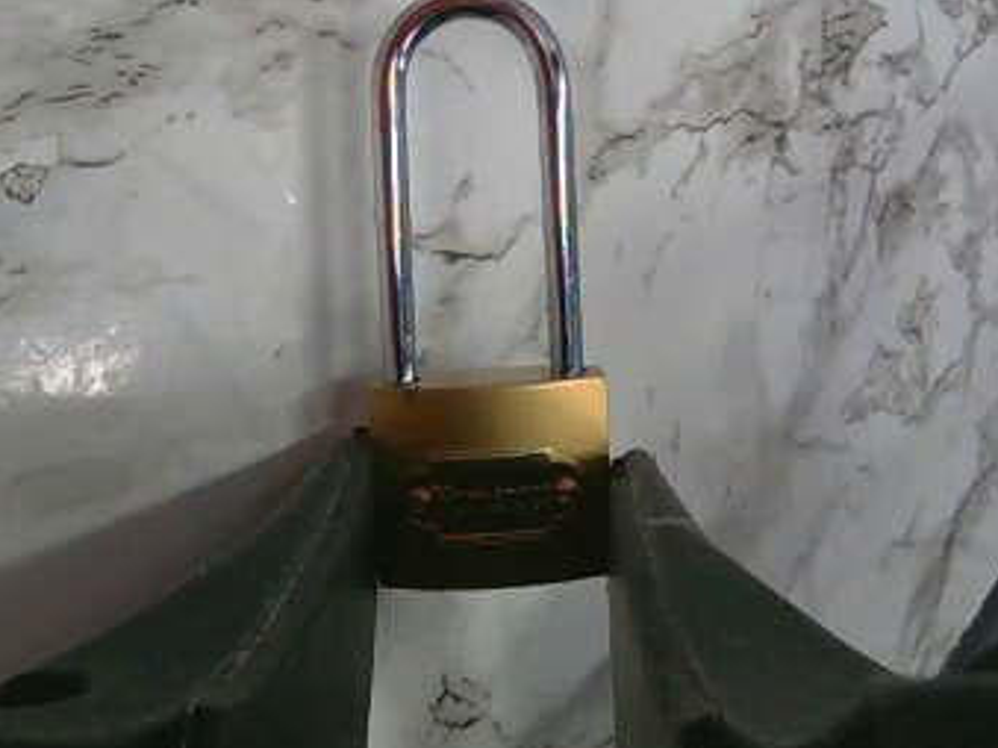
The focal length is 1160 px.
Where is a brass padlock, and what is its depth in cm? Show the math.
Pixel: (490, 454)
Edges: (384, 288), (578, 288)
Apparent size = 578 − 384 = 194 px
True size ≈ 2.4 cm
Depth = focal length × true size ÷ apparent size = 1160 × 2.4 ÷ 194 = 14.4 cm
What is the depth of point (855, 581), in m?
0.305
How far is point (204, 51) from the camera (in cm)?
13.0
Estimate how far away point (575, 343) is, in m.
0.145
